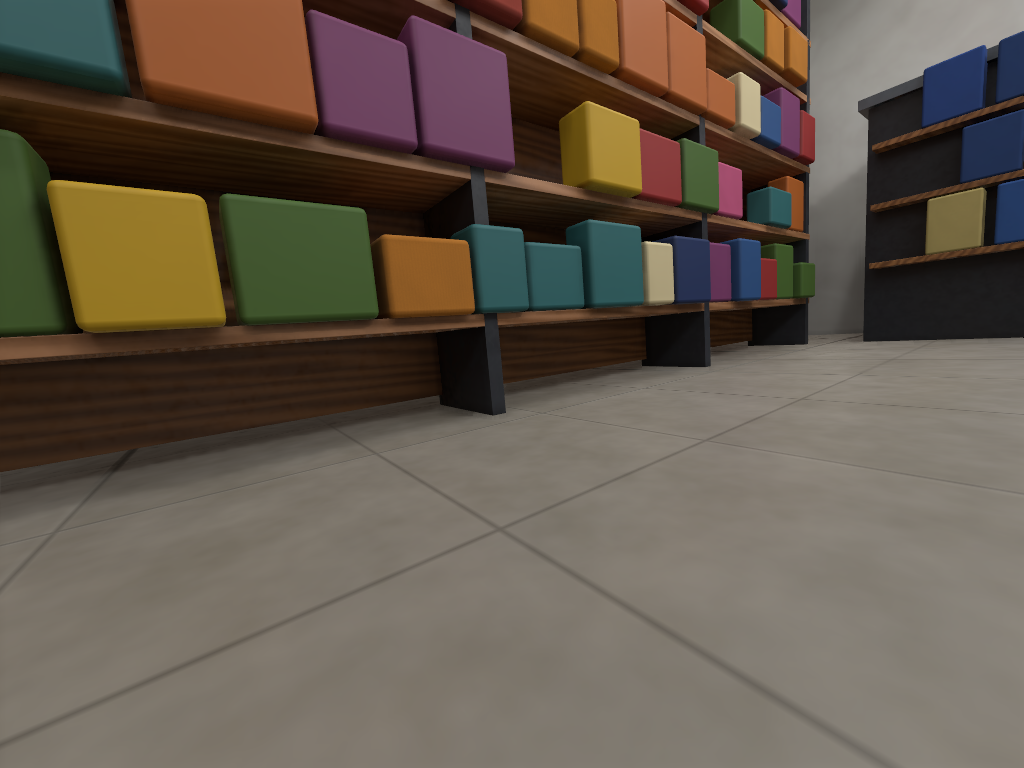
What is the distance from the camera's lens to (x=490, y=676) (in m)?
0.35

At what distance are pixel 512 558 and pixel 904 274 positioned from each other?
3.72 m

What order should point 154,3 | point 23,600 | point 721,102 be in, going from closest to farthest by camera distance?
point 23,600 → point 154,3 → point 721,102

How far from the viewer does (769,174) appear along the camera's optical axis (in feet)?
10.00

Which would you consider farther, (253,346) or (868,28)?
(868,28)

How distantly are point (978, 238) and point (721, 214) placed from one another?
1637 mm

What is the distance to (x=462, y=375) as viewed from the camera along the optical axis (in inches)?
63.37

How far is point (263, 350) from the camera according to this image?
1372 millimetres

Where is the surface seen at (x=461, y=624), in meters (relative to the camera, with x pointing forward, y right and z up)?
(0.412, -0.052, -0.249)

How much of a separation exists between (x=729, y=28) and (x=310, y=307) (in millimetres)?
2945

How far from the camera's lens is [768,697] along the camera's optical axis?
0.31m

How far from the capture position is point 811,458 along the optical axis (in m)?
0.78

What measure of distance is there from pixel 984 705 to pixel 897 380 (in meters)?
1.62

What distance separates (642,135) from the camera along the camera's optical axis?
182.3 cm

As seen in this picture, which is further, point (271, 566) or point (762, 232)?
point (762, 232)

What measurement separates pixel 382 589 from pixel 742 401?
1.28 metres

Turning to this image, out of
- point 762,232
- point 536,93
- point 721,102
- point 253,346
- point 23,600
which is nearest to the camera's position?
point 23,600

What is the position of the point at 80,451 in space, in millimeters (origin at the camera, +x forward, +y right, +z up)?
(1126, -1221, -191)

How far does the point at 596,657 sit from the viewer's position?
357 millimetres

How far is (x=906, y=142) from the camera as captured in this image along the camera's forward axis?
105.07 inches

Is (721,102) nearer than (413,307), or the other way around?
(413,307)

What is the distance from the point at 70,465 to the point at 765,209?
370.0 centimetres

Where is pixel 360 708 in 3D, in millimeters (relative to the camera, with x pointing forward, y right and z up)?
(327, -124, -266)
